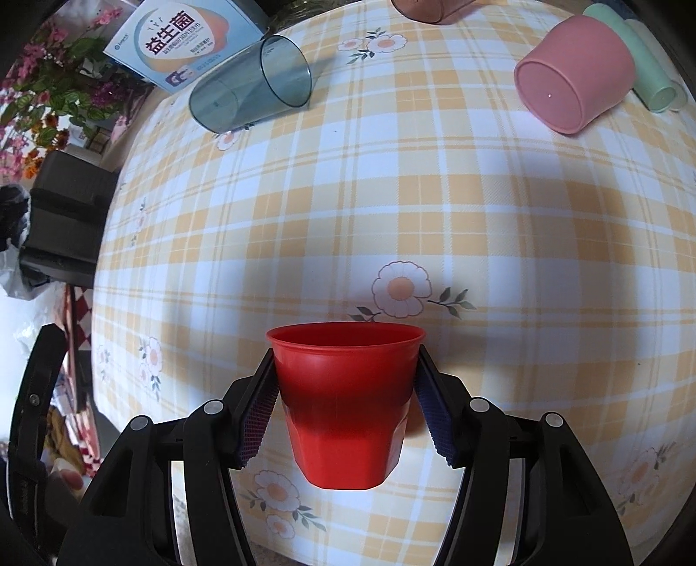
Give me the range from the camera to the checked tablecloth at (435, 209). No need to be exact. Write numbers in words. one hundred thirty-seven millimetres
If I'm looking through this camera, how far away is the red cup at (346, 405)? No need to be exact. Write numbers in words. eighty-one millimetres
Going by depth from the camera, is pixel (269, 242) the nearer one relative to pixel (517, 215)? no
